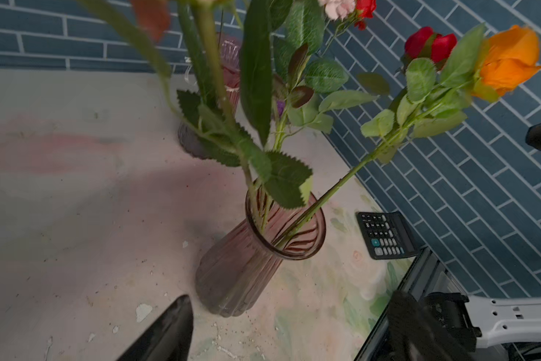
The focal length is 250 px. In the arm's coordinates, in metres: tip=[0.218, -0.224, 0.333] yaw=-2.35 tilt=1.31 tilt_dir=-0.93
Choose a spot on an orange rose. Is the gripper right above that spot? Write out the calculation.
Orange rose: at (510, 66)
Spot straight below the gripper: below the picture
Error right in the picture ≈ 0.177 m
Error up in the picture ≈ 0.186 m
Picture right, in the arm's axes = (cos(yaw), sin(yaw)) = (cos(-2.35), sin(-2.35)) = (-0.703, -0.711)
Picture up, in the arm's axes = (-sin(yaw), cos(yaw)) = (0.711, -0.703)
Move = error right × picture right + error up × picture up = 0.177 × (-0.703, -0.711) + 0.186 × (0.711, -0.703) = (0.008, -0.257) m
Goal = tip + move = (0.218, -0.224) + (0.008, -0.257) = (0.226, -0.481) m
Length of the move = √(0.008² + (-0.257)²) = 0.257 m
Lined up (within 0.02 m)? 0.257 ≥ 0.02, so no
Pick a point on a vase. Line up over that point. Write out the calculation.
Vase: at (239, 264)
Spot straight below the gripper: below the picture
Error right in the picture ≈ 0.048 m
Error up in the picture ≈ 0.109 m
Picture right, in the arm's axes = (cos(yaw), sin(yaw)) = (cos(-2.35), sin(-2.35)) = (-0.703, -0.711)
Picture up, in the arm's axes = (-sin(yaw), cos(yaw)) = (0.711, -0.703)
Move = error right × picture right + error up × picture up = 0.048 × (-0.703, -0.711) + 0.109 × (0.711, -0.703) = (0.044, -0.111) m
Goal = tip + move = (0.218, -0.224) + (0.044, -0.111) = (0.262, -0.335) m
Length of the move = √(0.044² + (-0.111)²) = 0.119 m
Lined up before moving (within 0.02 m)? 0.119 ≥ 0.02, so no
